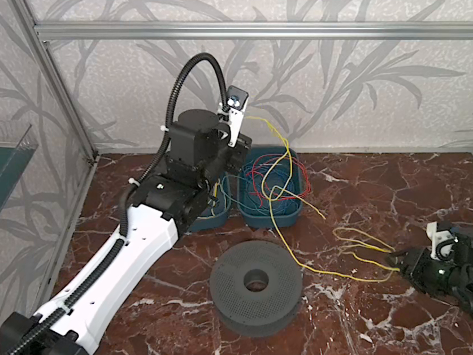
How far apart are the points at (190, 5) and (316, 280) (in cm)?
69.2
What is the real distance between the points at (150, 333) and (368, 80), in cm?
81.8
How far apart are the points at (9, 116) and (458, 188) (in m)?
1.131
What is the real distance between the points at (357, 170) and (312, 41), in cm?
38.9
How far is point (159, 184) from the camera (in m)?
0.566
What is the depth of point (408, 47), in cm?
103.3
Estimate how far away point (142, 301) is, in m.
0.936
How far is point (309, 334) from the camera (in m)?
0.891
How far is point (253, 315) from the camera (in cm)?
84.9
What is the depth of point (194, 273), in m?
0.987
